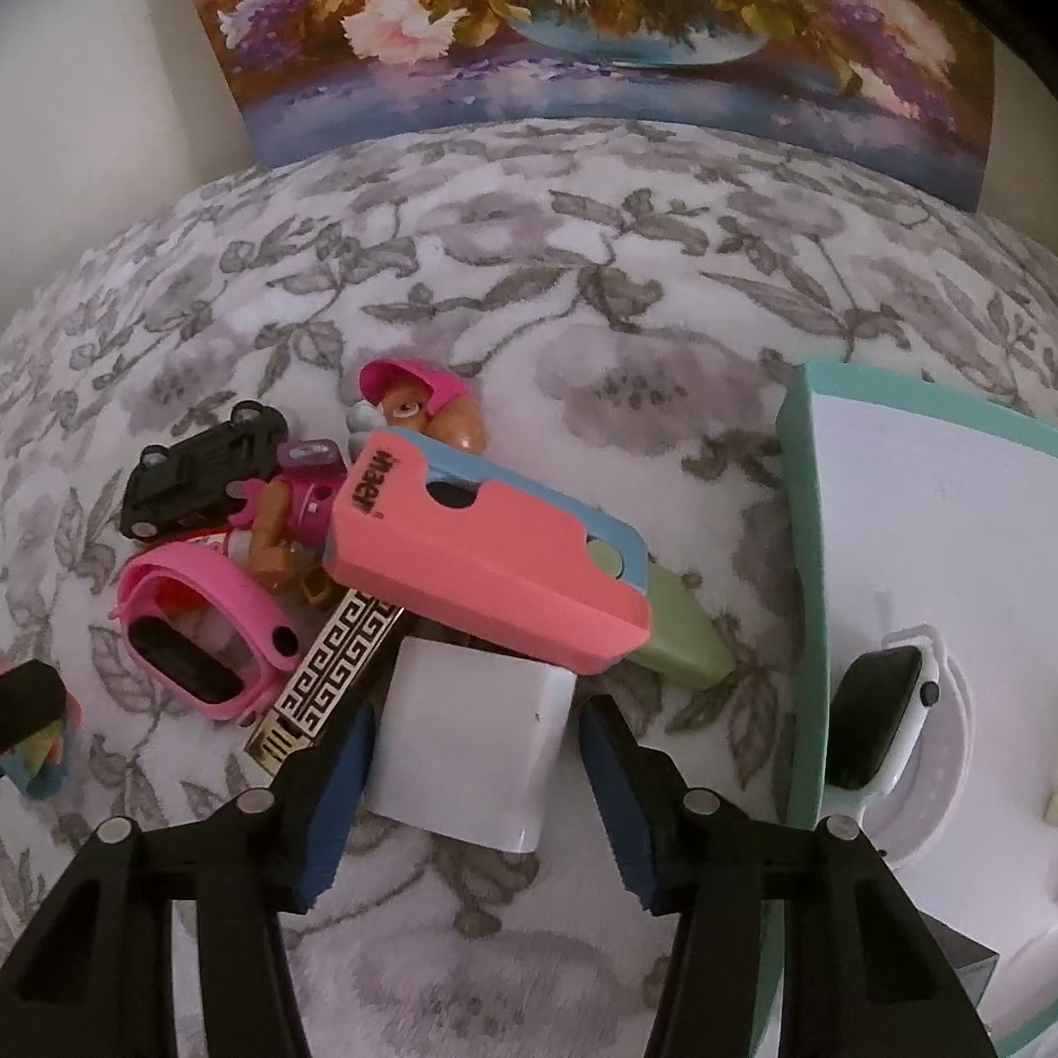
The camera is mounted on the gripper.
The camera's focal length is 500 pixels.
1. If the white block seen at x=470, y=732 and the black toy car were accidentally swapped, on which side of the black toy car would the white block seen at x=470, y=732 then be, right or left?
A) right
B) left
B) left
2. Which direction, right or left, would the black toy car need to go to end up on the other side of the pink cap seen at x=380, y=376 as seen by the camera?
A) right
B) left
A) right
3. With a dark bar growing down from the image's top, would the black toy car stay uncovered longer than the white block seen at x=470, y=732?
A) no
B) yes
A) no
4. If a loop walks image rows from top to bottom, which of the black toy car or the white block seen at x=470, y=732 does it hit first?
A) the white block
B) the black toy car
B) the black toy car
